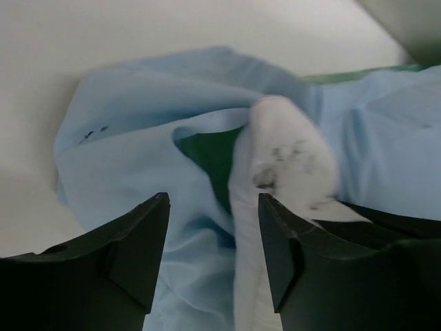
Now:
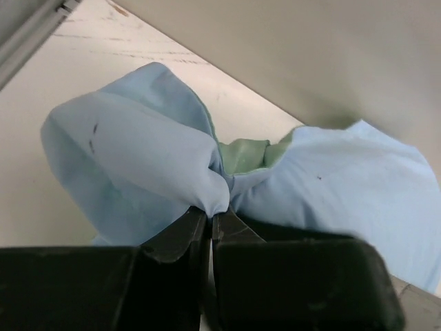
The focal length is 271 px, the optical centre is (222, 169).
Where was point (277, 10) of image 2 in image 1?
out of view
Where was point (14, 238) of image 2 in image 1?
out of view
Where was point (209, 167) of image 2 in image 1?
moved
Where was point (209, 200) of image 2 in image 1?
moved
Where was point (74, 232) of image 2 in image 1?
out of view
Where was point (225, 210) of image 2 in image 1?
on the gripper
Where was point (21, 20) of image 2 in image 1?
out of view
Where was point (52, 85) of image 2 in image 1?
out of view
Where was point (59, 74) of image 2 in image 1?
out of view
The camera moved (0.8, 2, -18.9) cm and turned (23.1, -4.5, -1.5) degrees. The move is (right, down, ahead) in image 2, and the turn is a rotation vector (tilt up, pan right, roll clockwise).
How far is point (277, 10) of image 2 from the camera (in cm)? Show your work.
Match in image 1: out of view, so can't triangulate
Estimated depth ~ 41.8 cm
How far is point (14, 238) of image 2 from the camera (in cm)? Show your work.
Match in image 1: out of view, so can't triangulate
Estimated depth ~ 34.4 cm
